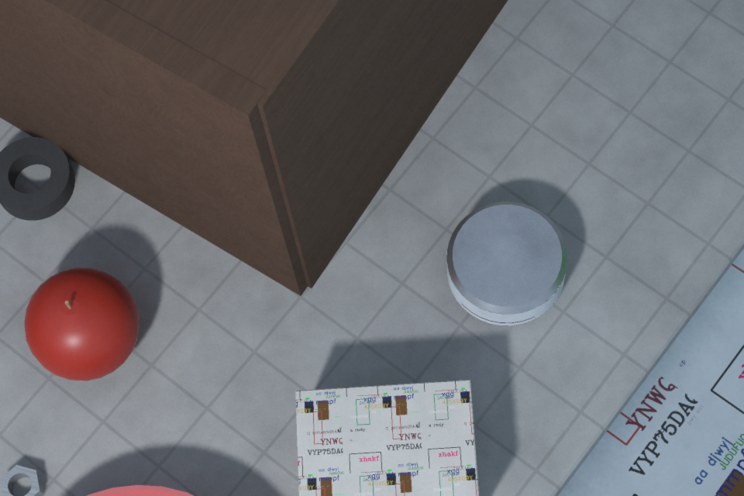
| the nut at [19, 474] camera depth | 110.4 cm |
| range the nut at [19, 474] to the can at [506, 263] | 37.0 cm |
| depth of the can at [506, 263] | 111.3 cm |
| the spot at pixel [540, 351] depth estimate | 112.5 cm |
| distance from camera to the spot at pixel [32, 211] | 116.6 cm |
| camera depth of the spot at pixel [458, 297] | 112.5 cm |
